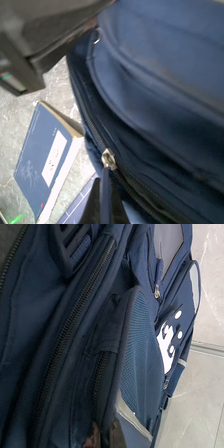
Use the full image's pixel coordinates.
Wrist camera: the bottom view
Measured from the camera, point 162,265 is 20 centimetres away.
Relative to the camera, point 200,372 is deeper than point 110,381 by 63 centimetres.
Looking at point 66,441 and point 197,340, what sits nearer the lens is point 66,441.
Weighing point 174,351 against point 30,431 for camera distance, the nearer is point 30,431.
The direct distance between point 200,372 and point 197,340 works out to 13 centimetres.
